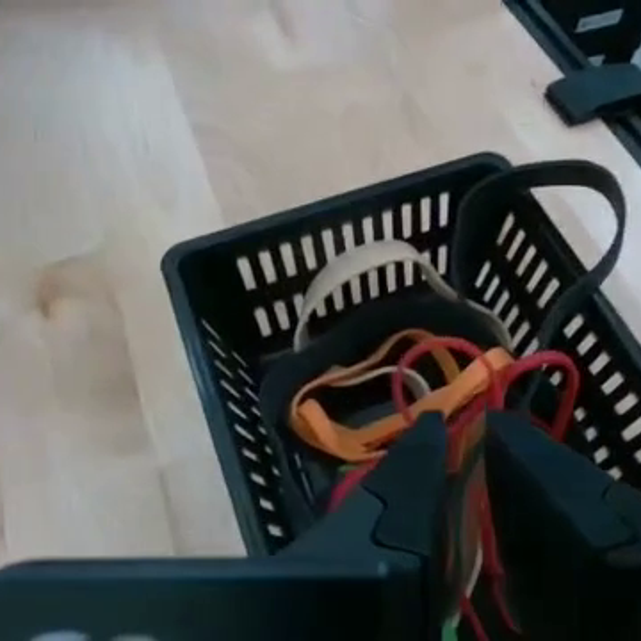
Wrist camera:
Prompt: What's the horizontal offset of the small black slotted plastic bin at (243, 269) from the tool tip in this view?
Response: left by 6.2 centimeters

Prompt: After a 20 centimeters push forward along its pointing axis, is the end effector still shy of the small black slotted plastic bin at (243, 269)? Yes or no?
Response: no

